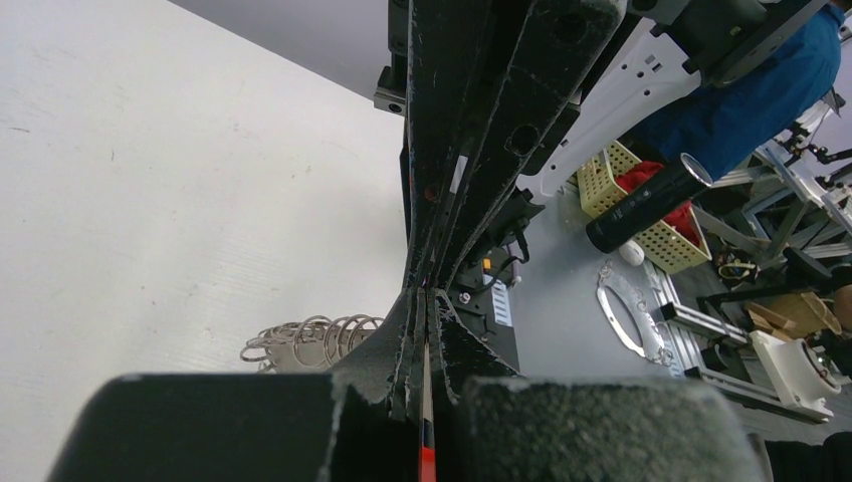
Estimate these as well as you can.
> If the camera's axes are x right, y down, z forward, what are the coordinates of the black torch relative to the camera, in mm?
(400, -100, 701)
